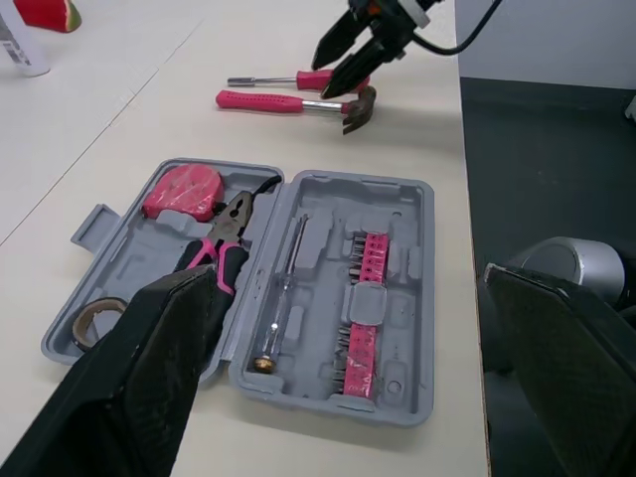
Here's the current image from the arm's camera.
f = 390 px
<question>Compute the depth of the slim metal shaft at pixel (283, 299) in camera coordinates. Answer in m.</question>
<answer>The slim metal shaft at pixel (283, 299) sits about 0.272 metres away.</answer>
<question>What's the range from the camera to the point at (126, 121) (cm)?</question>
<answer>Depth: 43.5 centimetres.</answer>
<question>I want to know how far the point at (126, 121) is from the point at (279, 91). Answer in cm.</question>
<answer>I get 17.7 centimetres.</answer>
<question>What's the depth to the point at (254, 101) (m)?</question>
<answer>It's roughly 0.430 metres from the lens.</answer>
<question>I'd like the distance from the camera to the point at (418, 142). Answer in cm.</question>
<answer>Depth: 38.9 centimetres.</answer>
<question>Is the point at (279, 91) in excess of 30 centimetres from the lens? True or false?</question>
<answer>True</answer>
